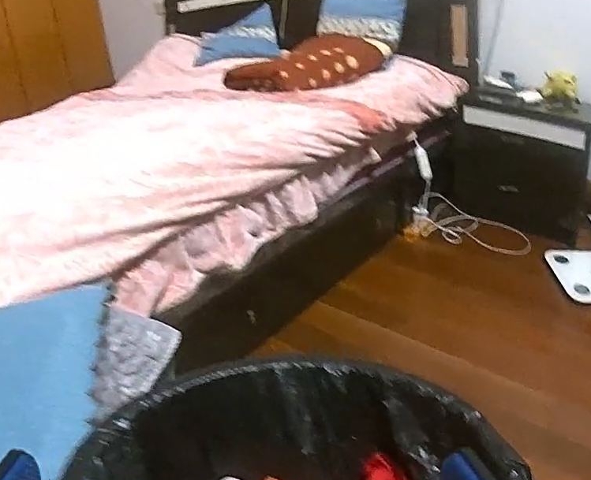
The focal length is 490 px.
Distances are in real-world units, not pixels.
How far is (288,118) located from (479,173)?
32.75 inches

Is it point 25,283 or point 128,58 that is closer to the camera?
point 25,283

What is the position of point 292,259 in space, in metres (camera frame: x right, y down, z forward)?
(-0.008, 0.049, 1.217)

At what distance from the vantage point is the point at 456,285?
4.601ft

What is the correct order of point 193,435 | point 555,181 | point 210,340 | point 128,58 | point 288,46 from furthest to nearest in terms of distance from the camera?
point 128,58 → point 288,46 → point 555,181 → point 210,340 → point 193,435

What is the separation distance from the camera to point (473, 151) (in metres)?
1.676

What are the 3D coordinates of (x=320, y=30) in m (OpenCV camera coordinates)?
(0.129, -0.935, 2.006)

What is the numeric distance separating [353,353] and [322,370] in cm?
77.5

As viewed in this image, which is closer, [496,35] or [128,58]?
[496,35]

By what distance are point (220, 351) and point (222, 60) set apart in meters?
1.572

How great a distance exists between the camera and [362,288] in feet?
4.629

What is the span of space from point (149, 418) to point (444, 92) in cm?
171.2

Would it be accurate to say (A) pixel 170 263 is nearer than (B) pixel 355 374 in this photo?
No

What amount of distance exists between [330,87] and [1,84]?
2.512 m

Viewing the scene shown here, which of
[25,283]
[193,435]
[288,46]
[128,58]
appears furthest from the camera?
[128,58]

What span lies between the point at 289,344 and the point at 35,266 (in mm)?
675

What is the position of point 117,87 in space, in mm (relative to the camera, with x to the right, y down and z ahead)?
(-900, -828, 2332)

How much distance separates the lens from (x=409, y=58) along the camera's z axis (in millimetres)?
1886

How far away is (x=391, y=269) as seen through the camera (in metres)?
1.494

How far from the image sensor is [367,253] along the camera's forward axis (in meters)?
1.542

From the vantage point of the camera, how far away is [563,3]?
1515 mm

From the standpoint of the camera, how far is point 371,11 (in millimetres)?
1882

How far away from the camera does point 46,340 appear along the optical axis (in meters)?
0.491
